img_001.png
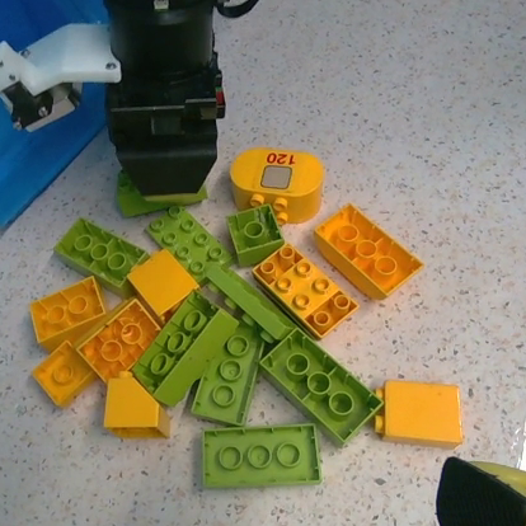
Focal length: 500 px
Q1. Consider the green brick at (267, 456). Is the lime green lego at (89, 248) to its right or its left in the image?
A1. left

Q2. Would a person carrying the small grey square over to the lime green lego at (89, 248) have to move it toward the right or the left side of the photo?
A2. left

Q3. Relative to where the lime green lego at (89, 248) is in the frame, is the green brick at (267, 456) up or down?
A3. down

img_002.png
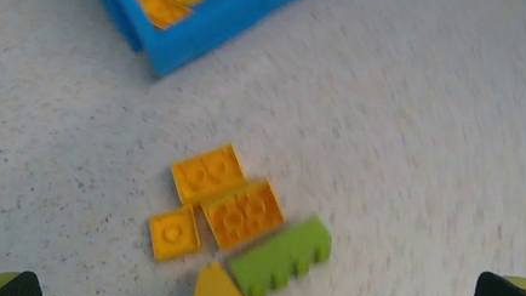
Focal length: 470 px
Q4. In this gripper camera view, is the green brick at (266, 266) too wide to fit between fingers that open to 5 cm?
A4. no

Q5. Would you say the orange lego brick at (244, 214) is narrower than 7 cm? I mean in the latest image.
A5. yes

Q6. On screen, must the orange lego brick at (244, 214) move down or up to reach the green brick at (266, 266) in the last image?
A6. down

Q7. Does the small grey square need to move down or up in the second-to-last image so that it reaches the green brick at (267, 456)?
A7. down

